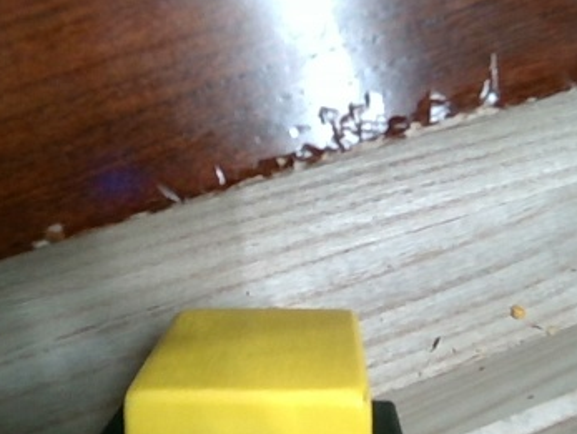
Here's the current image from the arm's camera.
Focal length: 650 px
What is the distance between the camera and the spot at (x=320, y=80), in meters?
0.123

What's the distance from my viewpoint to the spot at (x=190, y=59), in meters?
0.118

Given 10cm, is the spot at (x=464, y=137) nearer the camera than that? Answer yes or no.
no

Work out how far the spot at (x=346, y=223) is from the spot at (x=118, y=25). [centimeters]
12.2

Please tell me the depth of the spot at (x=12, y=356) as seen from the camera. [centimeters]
20.2

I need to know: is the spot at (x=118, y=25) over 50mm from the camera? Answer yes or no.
yes

